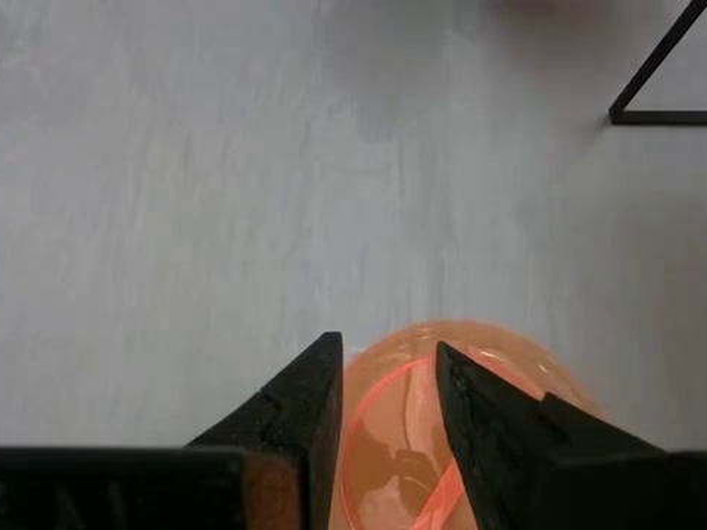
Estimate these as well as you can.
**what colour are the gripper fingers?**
The gripper fingers are black.

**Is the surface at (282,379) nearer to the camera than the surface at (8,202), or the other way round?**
The surface at (282,379)

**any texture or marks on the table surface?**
faint streaks and smudges

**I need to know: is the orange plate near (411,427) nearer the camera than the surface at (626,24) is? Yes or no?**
Yes

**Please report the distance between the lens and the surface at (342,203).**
11.8 inches

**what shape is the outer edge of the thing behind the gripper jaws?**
Its visible edge is rounded, like part of a circle.

